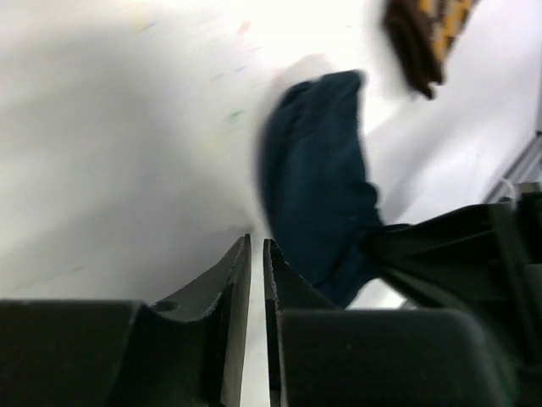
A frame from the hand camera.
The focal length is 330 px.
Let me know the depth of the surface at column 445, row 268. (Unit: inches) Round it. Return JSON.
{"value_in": 7}
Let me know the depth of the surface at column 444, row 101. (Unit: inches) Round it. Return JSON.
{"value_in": 11}
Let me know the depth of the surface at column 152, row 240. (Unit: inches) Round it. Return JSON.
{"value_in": 5}
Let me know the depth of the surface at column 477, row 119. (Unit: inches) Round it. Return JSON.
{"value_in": 13}
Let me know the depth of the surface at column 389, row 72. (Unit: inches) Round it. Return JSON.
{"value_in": 9}
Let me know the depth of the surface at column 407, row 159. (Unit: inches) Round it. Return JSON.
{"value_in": 10}
